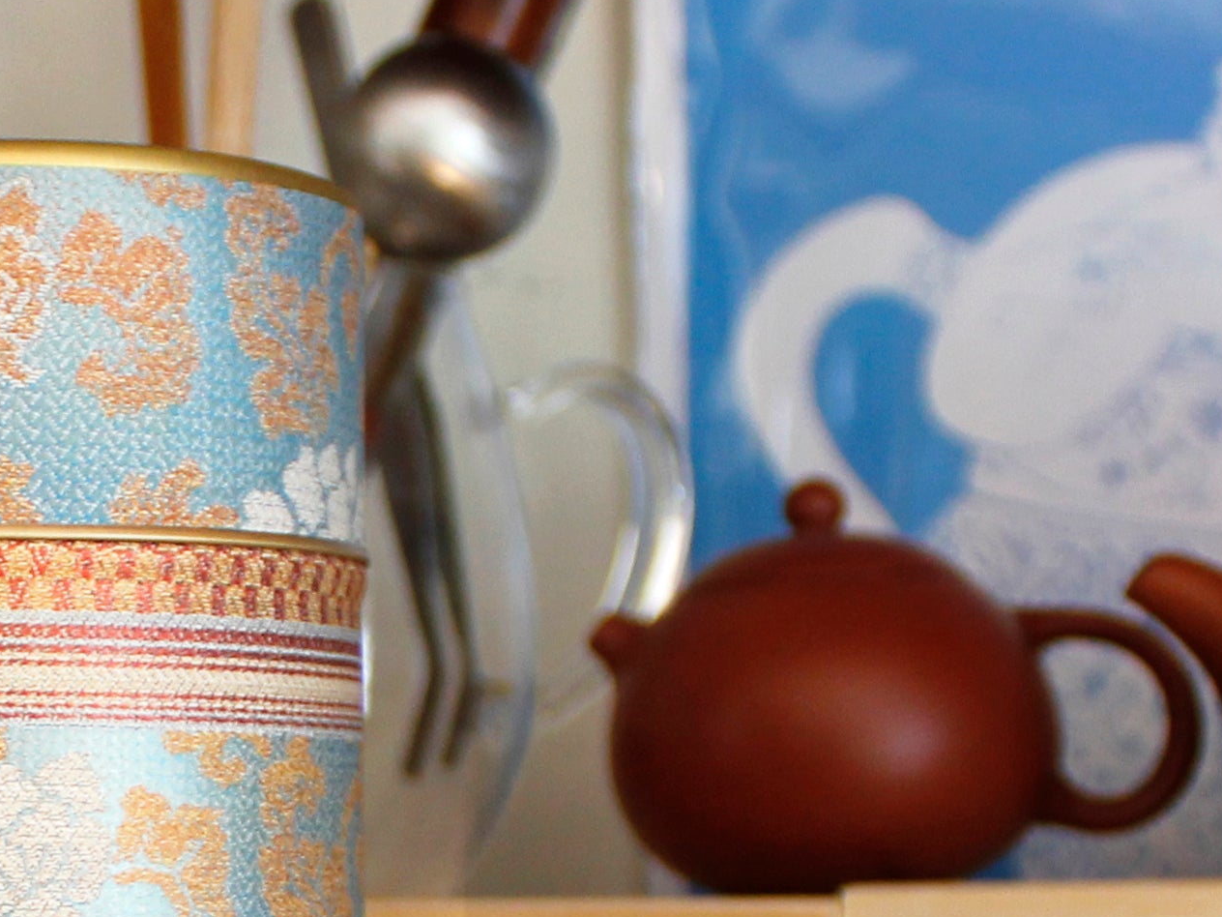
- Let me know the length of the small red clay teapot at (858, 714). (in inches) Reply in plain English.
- Estimated 3.4 inches.
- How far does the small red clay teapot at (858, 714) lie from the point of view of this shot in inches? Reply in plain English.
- Looks like 23.7 inches.
